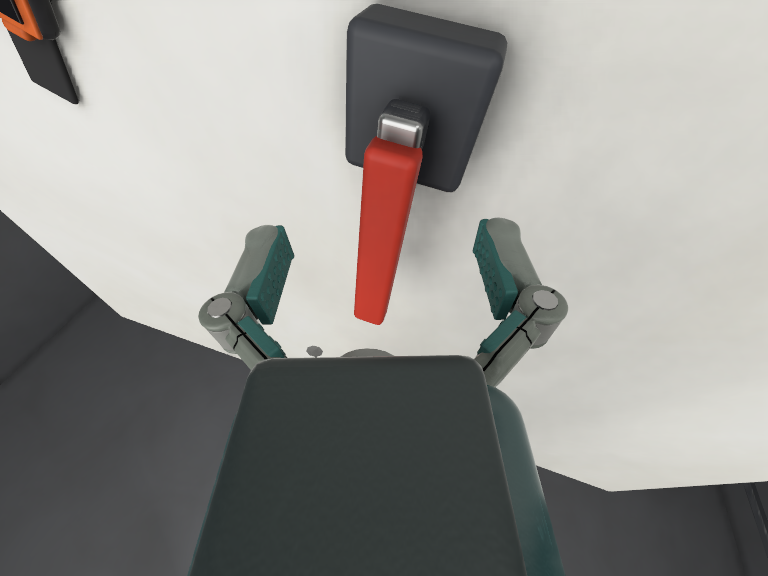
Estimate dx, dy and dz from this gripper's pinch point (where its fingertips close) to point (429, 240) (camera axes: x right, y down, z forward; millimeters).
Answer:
(33, -14, 103)

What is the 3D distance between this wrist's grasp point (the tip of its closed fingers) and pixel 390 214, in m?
0.024

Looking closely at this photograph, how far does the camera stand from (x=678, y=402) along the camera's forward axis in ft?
0.922

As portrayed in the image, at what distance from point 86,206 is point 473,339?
0.428 metres

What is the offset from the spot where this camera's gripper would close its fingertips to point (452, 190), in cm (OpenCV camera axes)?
(3.4, -2.8, 3.4)

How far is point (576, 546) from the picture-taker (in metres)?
1.597

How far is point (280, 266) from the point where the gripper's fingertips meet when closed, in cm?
3.9

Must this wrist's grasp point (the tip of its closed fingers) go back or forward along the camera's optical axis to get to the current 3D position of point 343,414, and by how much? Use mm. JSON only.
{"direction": "back", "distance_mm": 82}

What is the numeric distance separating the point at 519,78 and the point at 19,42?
11.55 inches

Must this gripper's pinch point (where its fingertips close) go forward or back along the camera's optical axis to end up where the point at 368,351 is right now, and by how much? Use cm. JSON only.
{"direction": "back", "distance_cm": 7.4}

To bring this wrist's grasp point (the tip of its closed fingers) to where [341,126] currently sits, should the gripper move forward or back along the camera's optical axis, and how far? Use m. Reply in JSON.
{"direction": "forward", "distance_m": 0.057}

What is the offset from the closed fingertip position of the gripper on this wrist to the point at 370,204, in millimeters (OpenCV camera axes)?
(-5, -17, 19)

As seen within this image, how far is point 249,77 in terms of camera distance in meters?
0.170

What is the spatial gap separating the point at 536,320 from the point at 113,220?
0.427 meters

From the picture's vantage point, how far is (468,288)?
0.815 feet

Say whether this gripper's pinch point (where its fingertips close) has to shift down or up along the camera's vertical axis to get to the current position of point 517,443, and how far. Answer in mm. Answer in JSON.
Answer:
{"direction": "down", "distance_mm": 46}

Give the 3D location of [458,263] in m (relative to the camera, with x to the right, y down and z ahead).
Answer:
(0.055, -0.018, 0.231)

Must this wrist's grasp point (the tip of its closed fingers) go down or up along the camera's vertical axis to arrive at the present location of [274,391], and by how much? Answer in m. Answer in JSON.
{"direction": "down", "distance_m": 0.032}

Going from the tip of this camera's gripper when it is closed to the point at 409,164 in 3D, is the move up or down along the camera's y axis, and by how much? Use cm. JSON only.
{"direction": "up", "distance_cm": 2.7}

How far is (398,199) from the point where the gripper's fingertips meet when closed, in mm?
22
